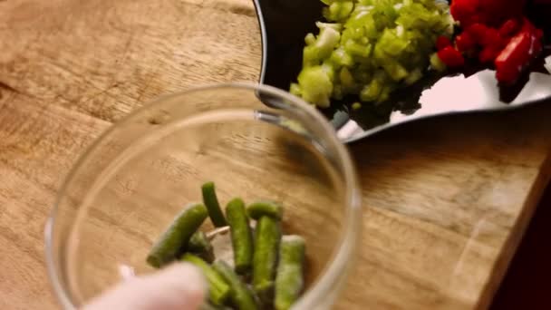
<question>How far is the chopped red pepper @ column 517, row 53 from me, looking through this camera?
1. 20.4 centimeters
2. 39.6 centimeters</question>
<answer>2. 39.6 centimeters</answer>
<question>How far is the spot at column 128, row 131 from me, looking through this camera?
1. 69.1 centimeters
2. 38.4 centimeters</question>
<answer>2. 38.4 centimeters</answer>
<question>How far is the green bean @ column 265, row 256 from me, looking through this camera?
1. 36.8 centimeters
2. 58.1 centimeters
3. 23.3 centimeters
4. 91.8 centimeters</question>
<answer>1. 36.8 centimeters</answer>
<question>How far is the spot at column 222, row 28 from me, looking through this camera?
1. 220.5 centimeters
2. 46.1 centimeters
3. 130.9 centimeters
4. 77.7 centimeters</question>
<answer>2. 46.1 centimeters</answer>
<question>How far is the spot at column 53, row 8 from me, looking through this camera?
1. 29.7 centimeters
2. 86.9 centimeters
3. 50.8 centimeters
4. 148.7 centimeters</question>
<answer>3. 50.8 centimeters</answer>
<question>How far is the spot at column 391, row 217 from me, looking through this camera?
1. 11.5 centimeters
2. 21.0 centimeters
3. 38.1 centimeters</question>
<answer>3. 38.1 centimeters</answer>
